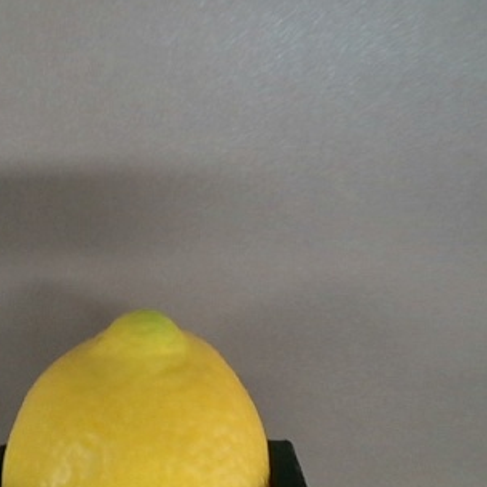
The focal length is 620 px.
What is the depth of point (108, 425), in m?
0.133
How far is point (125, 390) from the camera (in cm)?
13.9
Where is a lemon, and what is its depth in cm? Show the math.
Position in the image: (136, 466)
Endpoints: (4, 468), (268, 468)
Size in the image = 268 - 4 = 264 px
Physical size ~ 5.8 cm
Distance from the camera = focal length * physical size / size in the image = 620 * 5.8 / 264 = 13.6 cm
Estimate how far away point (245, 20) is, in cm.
19.6
